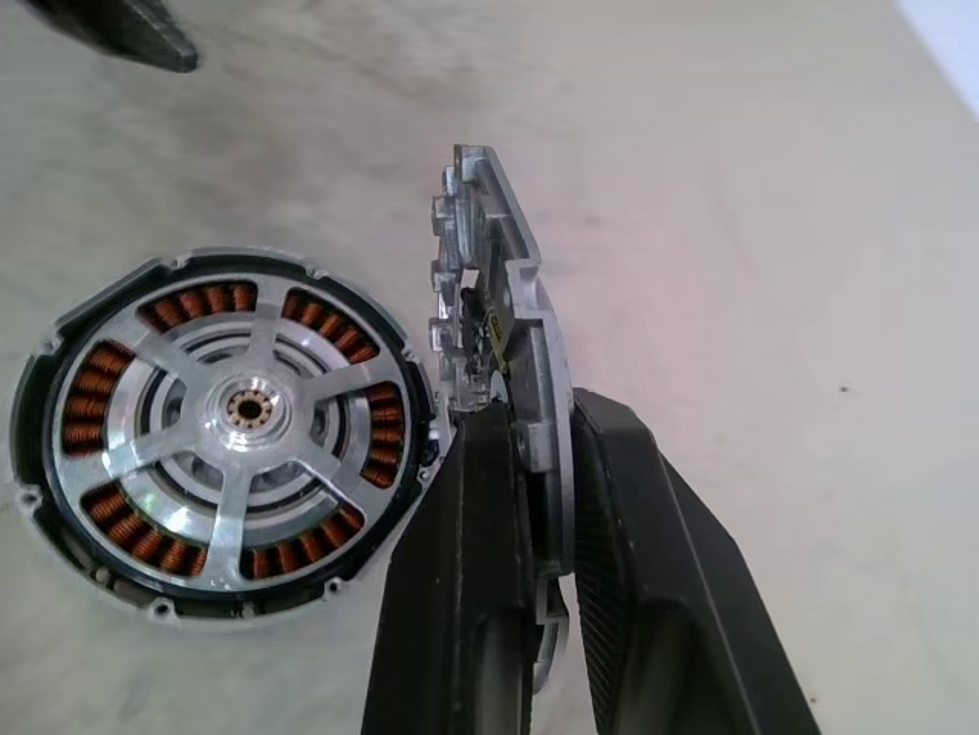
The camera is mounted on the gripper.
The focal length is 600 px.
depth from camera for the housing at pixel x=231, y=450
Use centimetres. The housing at pixel x=231, y=450 lies at roughly 15.0 cm from the camera.
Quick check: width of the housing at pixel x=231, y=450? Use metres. The breadth of the housing at pixel x=231, y=450 is about 0.098 m.
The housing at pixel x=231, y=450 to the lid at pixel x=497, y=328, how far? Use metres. Between the housing at pixel x=231, y=450 and the lid at pixel x=497, y=328, the distance is 0.088 m.
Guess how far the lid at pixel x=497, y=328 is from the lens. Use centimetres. The camera sees the lid at pixel x=497, y=328 at a depth of 9.8 cm.
